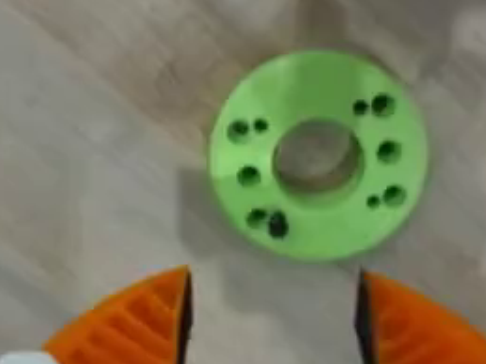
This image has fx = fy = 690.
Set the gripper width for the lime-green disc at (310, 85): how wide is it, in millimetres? 86
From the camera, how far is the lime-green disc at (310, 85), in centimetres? 26.4
